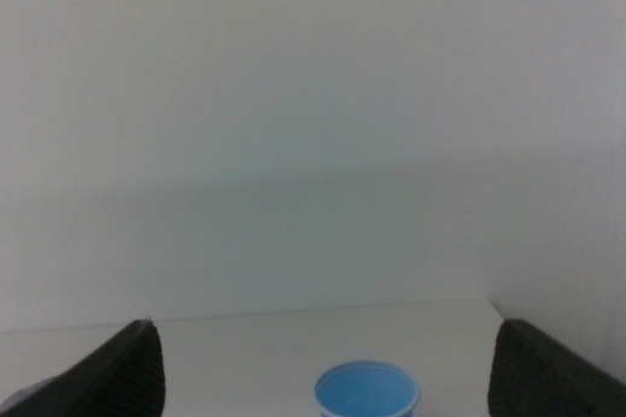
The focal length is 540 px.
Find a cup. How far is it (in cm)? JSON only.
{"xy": [368, 397], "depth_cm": 38.8}
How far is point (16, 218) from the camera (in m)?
0.64
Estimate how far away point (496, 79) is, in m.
0.59
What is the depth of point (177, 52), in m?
0.58
